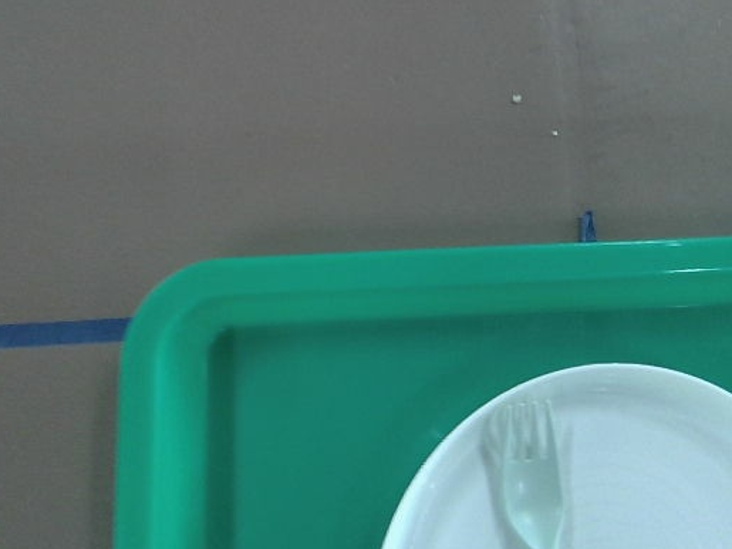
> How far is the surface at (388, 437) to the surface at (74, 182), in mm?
about 168 mm
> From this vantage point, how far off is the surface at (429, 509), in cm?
about 25.3 cm
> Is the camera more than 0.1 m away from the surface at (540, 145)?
yes
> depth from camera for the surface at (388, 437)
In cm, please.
about 26.6 cm
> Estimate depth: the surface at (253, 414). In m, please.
about 0.265 m
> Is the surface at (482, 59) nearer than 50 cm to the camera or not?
yes
